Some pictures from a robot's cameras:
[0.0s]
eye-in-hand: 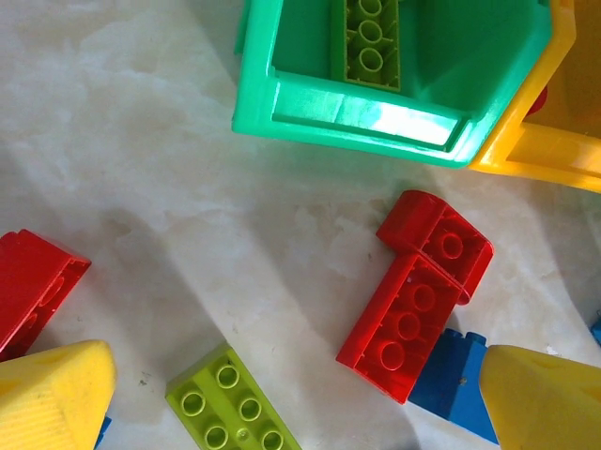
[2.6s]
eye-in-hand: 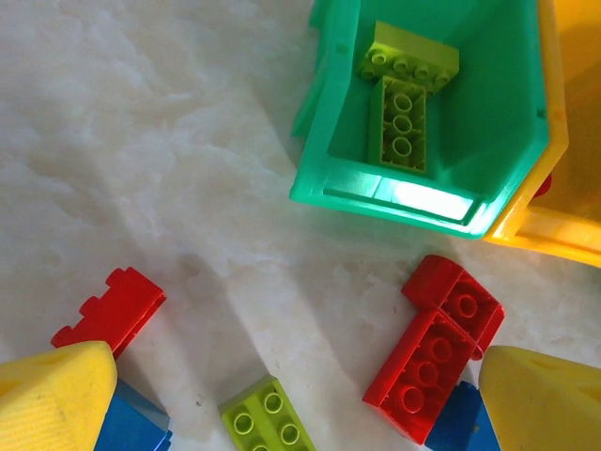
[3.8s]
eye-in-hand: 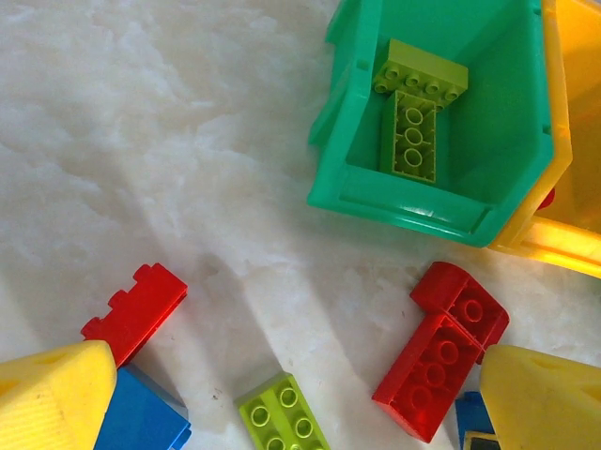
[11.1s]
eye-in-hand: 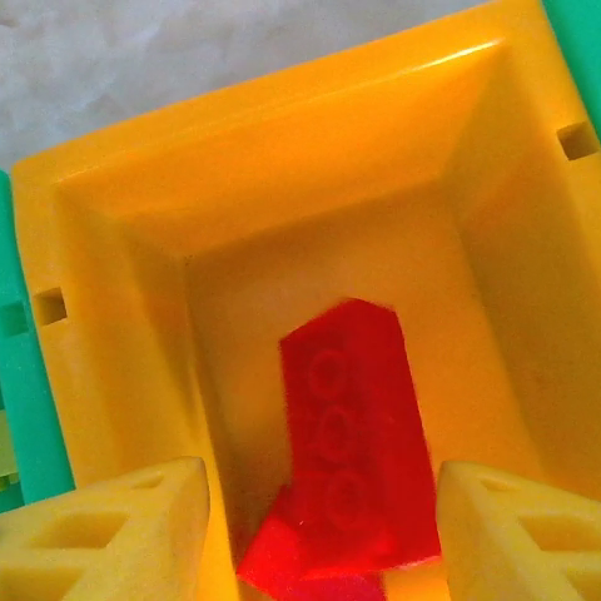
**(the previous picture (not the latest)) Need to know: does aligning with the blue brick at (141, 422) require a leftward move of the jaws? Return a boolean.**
true

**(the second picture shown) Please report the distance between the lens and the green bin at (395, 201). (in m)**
0.206 metres

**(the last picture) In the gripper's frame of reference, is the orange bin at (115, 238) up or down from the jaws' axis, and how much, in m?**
0.032 metres up

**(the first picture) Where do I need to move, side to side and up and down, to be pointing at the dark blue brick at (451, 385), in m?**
0.072 metres right, 0.069 metres down

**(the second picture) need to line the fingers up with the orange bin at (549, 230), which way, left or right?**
right

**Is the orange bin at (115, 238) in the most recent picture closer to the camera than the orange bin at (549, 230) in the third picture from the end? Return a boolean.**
true

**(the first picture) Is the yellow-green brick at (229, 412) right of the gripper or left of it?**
left

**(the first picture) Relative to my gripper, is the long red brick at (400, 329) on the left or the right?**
right

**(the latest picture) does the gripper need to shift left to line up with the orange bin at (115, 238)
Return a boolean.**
true

